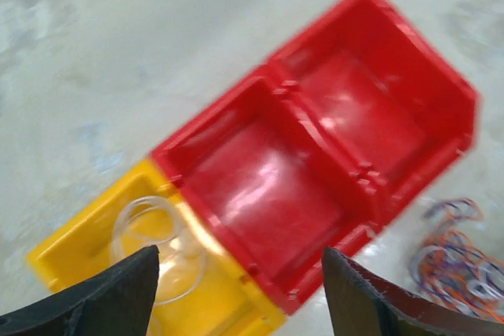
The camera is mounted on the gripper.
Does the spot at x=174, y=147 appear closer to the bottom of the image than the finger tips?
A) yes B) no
B
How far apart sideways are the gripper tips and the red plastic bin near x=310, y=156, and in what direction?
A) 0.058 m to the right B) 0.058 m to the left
A
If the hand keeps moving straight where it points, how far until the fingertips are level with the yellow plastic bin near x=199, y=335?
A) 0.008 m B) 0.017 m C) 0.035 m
C
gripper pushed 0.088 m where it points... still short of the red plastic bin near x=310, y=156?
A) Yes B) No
A
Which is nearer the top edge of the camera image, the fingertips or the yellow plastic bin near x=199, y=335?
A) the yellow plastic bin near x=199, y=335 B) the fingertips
B
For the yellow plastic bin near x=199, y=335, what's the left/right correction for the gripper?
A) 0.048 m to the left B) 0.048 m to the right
A
